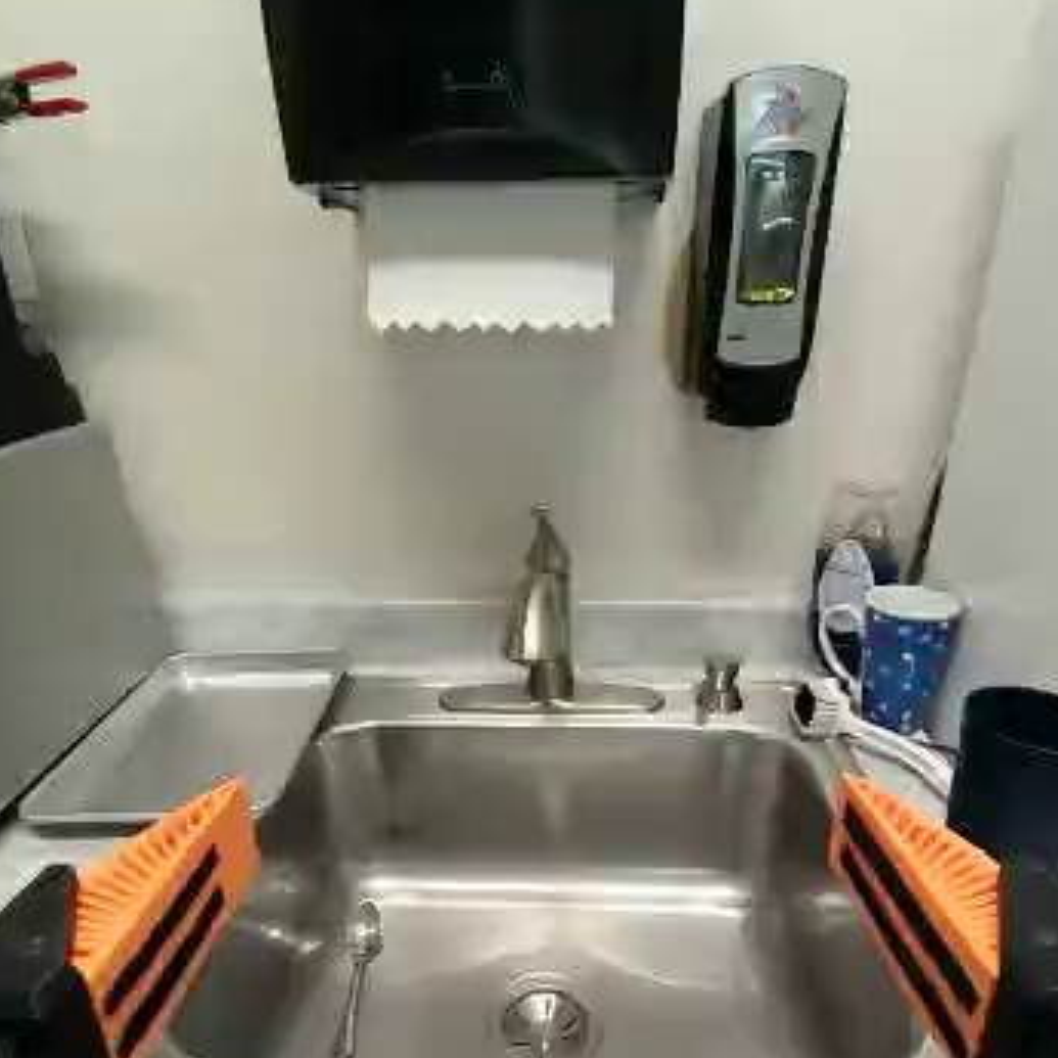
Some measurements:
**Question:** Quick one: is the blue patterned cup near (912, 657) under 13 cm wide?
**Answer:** yep

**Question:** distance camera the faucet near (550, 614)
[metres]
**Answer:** about 0.635 m

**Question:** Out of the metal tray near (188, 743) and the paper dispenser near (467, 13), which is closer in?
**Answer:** the paper dispenser

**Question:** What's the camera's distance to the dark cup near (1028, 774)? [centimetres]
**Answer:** about 48.2 cm

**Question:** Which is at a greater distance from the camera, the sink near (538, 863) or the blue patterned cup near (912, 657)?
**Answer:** the sink

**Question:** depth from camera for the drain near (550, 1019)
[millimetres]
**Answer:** about 736 mm

